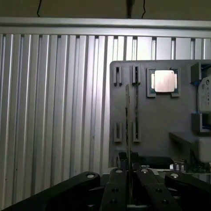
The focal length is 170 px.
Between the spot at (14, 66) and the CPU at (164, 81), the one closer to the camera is the CPU at (164, 81).
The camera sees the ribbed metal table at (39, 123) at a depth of 14.3 inches.
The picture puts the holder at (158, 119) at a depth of 13.2 inches.
